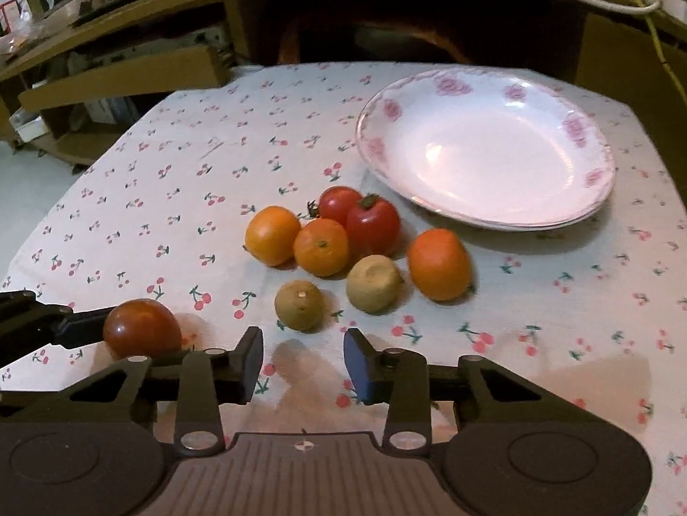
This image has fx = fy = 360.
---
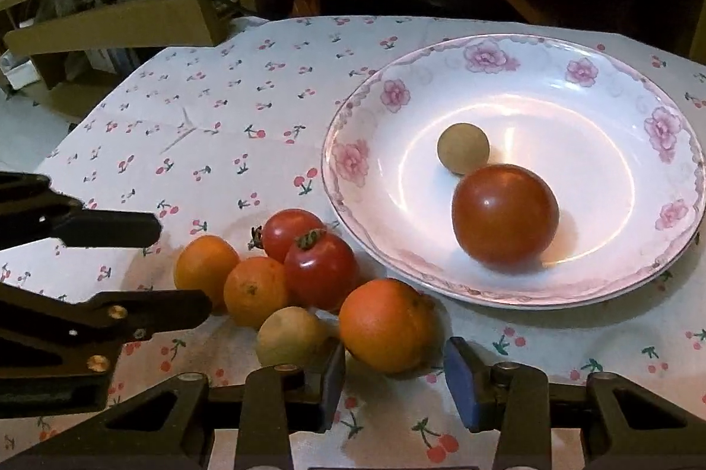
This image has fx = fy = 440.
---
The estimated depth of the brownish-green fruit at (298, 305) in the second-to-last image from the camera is 0.170m.
